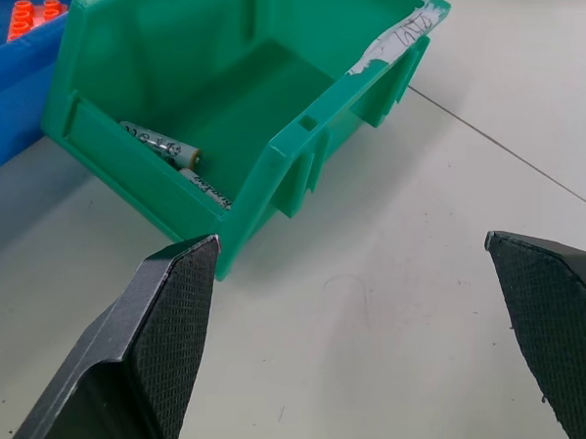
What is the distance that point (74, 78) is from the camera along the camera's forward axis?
0.632 feet

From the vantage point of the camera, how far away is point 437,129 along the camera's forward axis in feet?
0.943

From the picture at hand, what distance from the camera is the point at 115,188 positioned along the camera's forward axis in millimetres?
200

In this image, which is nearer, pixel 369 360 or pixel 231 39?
pixel 369 360

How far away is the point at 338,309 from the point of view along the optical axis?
0.667 ft

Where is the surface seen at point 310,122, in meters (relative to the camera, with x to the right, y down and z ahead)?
(0.008, -0.044, 0.175)

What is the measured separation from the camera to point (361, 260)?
22.1cm

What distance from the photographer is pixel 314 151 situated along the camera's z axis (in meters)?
0.185

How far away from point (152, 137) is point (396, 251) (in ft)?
0.518

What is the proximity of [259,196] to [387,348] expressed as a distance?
0.334 ft

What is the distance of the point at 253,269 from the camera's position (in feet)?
0.667

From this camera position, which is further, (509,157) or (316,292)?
(509,157)

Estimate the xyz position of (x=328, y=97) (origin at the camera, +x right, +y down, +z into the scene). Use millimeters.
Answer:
(17, -59, 186)

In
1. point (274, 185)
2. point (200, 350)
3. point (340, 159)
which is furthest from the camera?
point (340, 159)

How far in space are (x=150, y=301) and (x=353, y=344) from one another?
0.490 feet

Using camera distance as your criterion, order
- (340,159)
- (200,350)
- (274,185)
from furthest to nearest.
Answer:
1. (340,159)
2. (274,185)
3. (200,350)

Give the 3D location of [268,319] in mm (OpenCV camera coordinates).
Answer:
(-12, 50, 192)

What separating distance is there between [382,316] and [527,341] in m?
0.125

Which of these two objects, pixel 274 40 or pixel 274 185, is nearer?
pixel 274 185

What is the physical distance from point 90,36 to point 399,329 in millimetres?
213

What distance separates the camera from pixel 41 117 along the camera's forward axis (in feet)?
0.716

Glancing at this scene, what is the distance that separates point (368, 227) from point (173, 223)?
0.368 feet

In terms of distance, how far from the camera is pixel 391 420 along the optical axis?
0.176 meters
